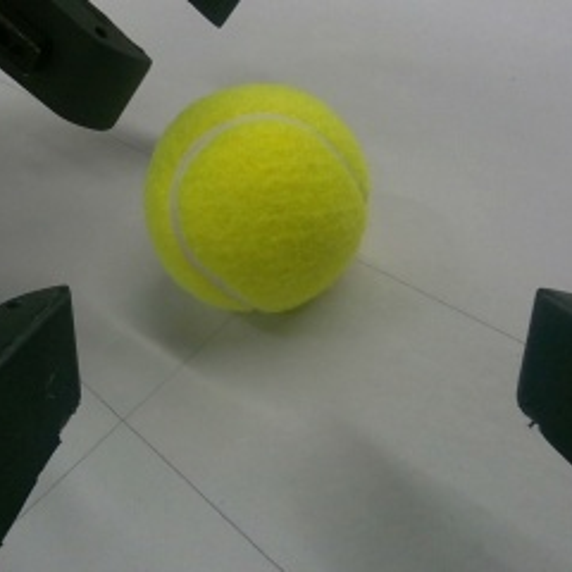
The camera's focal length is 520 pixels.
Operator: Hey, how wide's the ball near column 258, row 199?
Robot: 60 mm
